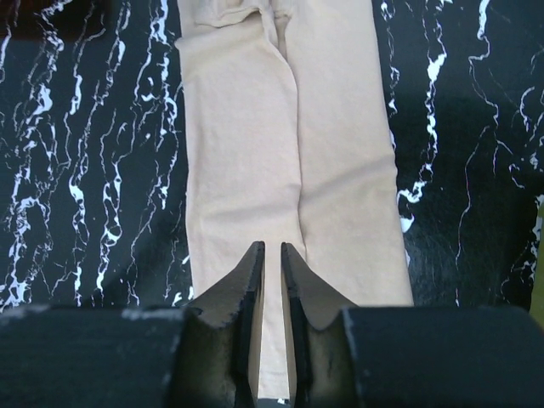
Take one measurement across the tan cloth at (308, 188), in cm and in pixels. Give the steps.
Actual span ≈ 22.2 cm
Opposite edges: (187, 204), (394, 178)
Apparent span = sqrt((394 - 187)^2 + (204 - 178)^2) = 209 px
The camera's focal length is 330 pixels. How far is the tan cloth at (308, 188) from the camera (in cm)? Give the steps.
Depth = focal length * actual span / apparent span = 330 * 22.2 / 209 = 35.1 cm
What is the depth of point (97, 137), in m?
0.417
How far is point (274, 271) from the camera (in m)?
0.345
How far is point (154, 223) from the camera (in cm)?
38.8
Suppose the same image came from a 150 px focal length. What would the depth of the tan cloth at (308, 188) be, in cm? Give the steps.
Depth = focal length * actual span / apparent span = 150 * 22.2 / 209 = 15.9 cm
